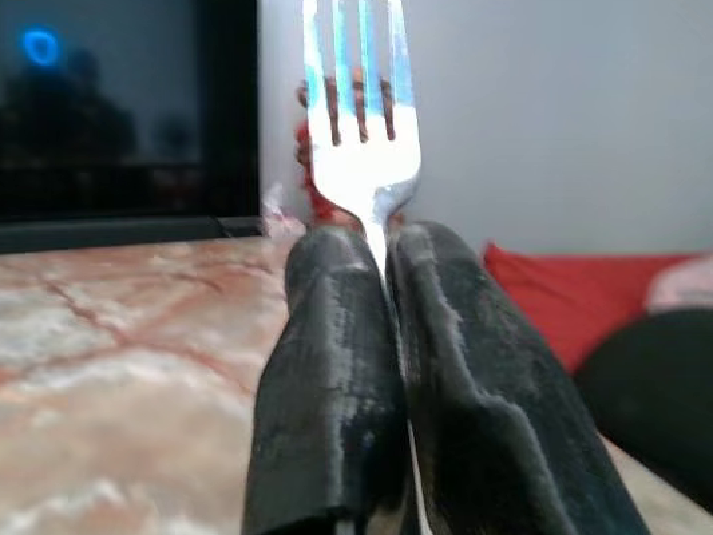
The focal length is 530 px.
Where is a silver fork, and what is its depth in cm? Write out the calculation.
Position in the image: (368, 178)
Edge pixels: (311, 137), (416, 127)
Span in the image = √((416 - 311)² + (137 - 127)²) = 105 px
Physical span ≈ 2.3 cm
Depth = focal length × physical span / span in the image = 530 × 2.3 / 105 = 11.6 cm
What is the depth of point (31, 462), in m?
0.323
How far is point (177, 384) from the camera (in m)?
0.415
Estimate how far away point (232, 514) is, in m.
0.288
